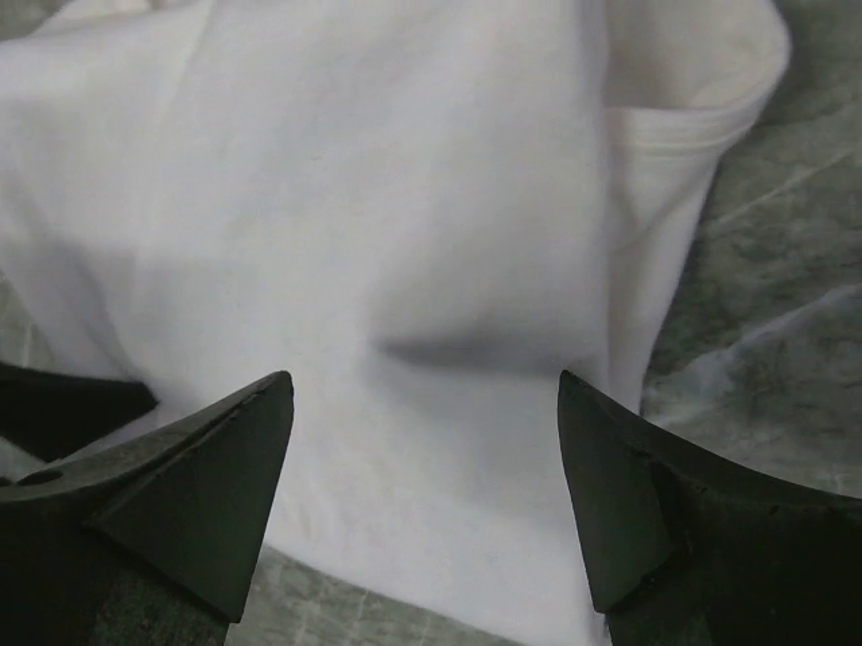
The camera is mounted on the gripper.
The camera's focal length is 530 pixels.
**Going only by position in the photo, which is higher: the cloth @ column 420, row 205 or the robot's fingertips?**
the cloth @ column 420, row 205

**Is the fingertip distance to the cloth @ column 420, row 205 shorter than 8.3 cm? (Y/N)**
Y

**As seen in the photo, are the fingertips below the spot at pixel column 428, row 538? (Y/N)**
N

